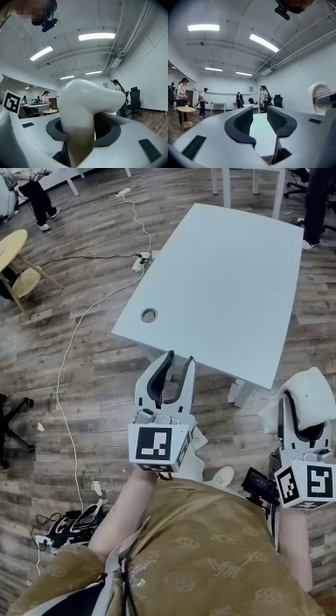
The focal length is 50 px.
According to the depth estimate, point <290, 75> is 2.23 m from the camera.
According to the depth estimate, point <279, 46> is 2.00 m from the camera.
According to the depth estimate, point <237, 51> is 2.31 m from the camera.
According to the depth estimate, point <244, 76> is 4.91 m from the camera.
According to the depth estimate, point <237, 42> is 1.95 m from the camera.
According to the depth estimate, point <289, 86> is 2.27 m from the camera.
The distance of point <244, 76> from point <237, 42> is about 3.20 m.
